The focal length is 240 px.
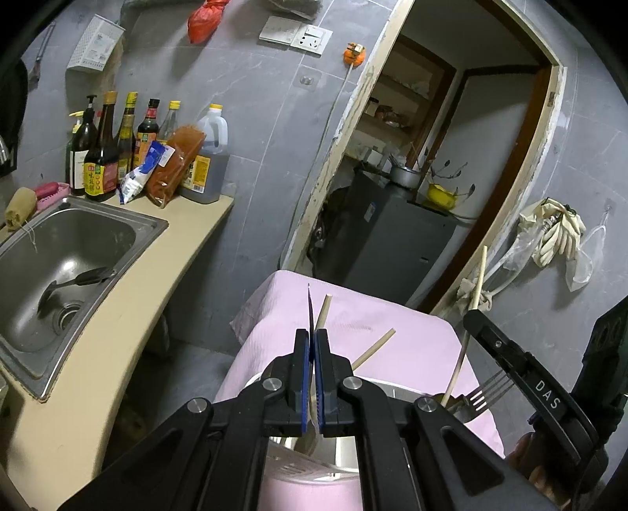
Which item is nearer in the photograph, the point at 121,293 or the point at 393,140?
the point at 121,293

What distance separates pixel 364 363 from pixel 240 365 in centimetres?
18.3

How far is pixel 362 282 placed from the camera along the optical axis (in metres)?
1.29

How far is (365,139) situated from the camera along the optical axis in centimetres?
170.1

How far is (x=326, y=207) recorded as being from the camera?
5.627 ft

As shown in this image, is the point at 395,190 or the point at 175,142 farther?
the point at 395,190

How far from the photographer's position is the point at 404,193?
1.20 meters

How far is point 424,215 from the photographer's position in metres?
1.08

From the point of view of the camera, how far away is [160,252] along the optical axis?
1.189ft

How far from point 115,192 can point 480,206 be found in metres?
1.52

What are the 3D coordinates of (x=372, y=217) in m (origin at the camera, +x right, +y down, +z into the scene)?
(0.302, -0.273, 1.130)

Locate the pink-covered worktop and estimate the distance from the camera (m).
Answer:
(412, 334), 0.450 m

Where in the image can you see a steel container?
(345, 452)

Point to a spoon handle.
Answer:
[310,307]

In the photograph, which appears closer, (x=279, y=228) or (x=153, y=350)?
(x=279, y=228)

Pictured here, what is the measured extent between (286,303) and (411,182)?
122.9cm

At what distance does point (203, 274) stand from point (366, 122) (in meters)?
1.67

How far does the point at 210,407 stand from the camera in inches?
2.62

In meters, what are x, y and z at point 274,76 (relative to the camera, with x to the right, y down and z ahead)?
(-0.089, -0.492, 0.453)

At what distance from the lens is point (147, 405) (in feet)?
2.27
